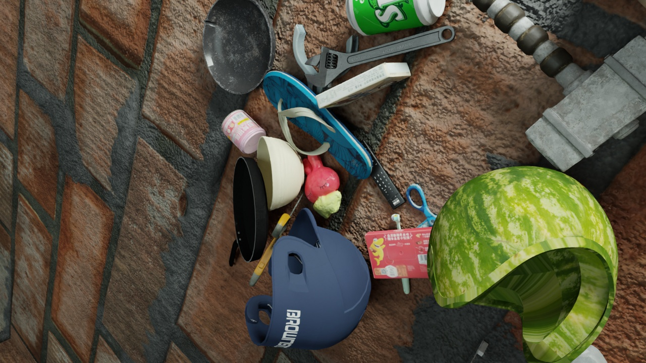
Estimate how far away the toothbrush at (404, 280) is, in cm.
86.4
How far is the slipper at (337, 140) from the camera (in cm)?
87.4
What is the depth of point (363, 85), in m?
0.784
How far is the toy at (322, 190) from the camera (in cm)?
92.0
